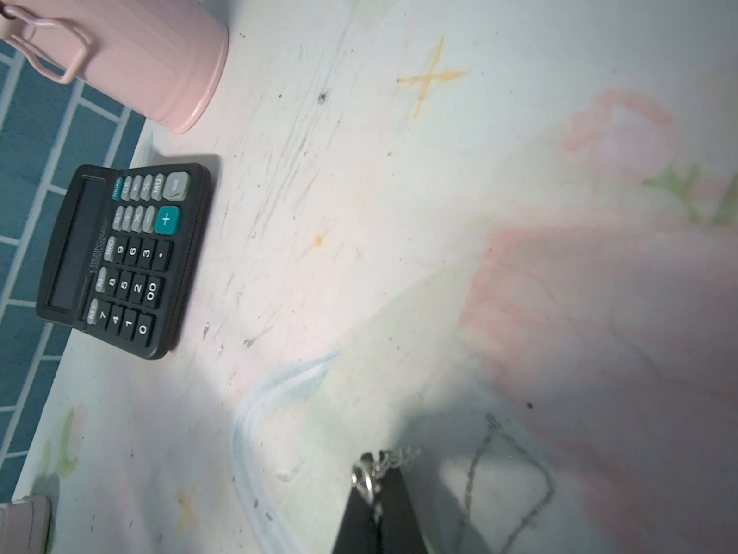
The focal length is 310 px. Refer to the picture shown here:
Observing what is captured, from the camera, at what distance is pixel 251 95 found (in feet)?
0.678

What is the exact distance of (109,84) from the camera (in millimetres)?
212

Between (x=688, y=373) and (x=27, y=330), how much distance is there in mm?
549

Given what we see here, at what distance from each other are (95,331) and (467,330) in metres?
0.257

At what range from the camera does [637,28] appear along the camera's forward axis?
8.9cm

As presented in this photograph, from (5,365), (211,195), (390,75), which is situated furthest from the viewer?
(5,365)

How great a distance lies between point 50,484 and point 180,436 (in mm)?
230

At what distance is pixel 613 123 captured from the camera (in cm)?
8.7

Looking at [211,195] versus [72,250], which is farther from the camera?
[72,250]

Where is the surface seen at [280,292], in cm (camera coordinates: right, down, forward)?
(-4.3, 0.7, 15.1)

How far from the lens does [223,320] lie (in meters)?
0.174

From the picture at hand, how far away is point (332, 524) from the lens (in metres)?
0.109

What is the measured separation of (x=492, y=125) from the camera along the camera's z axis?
0.352 feet

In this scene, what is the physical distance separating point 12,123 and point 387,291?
0.420 m

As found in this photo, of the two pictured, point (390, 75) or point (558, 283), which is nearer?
point (558, 283)

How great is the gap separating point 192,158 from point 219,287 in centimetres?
11.5

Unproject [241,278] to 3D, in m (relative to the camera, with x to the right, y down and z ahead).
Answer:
(-0.070, 0.001, 0.172)

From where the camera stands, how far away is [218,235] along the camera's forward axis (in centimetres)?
19.5

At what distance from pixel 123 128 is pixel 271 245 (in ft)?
1.115

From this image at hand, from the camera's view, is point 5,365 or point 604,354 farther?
point 5,365

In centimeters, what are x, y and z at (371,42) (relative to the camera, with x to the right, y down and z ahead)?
(0.1, -10.3, 15.1)

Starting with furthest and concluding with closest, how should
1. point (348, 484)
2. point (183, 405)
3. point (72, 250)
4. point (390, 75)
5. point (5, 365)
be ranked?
point (5, 365) > point (72, 250) > point (183, 405) > point (390, 75) > point (348, 484)

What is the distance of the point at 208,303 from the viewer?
0.608ft
